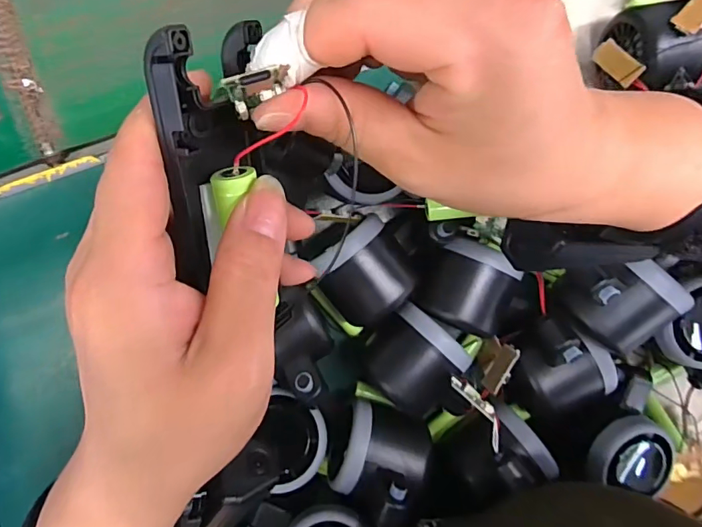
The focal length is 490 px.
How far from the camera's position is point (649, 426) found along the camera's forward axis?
32.4 centimetres

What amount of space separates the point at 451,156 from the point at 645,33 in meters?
0.26

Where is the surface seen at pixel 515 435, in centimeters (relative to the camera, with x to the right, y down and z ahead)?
(10.0, 10.5, 31.9)

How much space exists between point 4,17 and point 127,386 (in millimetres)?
336

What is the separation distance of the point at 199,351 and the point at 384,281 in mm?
187

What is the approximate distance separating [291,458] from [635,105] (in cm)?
24.4

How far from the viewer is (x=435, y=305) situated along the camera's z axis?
318 millimetres

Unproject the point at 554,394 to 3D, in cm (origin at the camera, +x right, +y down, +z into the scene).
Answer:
(12.4, 7.9, 31.6)

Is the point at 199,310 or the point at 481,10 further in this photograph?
the point at 199,310

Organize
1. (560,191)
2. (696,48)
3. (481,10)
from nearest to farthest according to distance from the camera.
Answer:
(481,10), (560,191), (696,48)

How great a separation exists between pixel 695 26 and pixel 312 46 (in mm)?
291

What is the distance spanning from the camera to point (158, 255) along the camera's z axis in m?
0.12

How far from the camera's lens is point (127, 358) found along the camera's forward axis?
0.12 metres

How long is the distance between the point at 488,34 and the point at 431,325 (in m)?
0.22

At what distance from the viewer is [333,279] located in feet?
1.01

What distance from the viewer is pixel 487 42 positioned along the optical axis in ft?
0.35

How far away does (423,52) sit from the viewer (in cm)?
11.0

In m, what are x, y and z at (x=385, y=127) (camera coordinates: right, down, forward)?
(0.009, -0.038, 0.135)

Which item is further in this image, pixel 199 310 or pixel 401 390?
pixel 401 390

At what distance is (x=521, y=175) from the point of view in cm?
13.7

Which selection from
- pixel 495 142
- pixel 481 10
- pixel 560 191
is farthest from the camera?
pixel 560 191

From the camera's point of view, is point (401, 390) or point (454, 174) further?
point (401, 390)

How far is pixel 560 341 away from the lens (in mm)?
301
